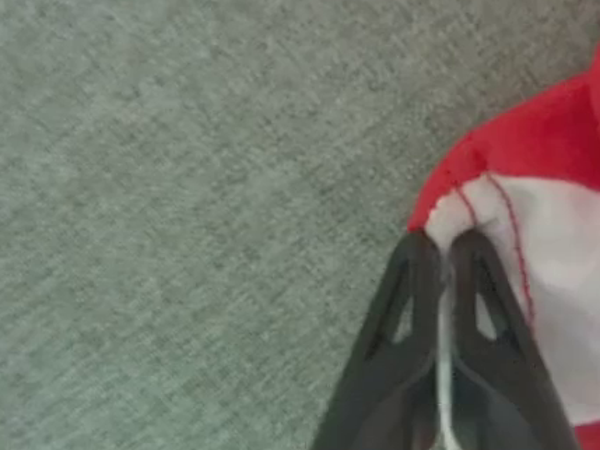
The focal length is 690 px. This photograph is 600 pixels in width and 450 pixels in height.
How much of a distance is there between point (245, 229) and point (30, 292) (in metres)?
0.036

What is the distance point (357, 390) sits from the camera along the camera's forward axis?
0.243ft

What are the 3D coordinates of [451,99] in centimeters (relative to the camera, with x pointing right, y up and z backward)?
(2.2, 1.8, -9.9)

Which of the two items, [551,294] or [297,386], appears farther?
[297,386]

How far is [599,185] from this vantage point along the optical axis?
86mm

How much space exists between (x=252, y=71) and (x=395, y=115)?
2.2 centimetres

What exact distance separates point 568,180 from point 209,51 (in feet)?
0.184

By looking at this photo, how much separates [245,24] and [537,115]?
45 mm

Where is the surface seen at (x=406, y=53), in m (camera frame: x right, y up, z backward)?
(0.015, 0.025, -0.099)

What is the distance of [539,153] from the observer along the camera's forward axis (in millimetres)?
88

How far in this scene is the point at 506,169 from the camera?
0.089 metres

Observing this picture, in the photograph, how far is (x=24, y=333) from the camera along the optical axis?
12.2 cm

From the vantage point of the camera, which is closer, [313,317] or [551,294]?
[551,294]

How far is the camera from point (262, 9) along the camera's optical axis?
10.3cm

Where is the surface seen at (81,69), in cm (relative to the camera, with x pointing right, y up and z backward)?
(-3.2, 2.4, -11.1)

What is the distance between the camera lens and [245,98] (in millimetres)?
106

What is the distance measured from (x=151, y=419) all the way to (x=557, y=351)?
0.213 feet

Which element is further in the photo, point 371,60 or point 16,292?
point 16,292

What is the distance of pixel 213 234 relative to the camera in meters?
0.112

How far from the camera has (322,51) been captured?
4.03 inches

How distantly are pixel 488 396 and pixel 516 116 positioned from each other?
0.128 feet
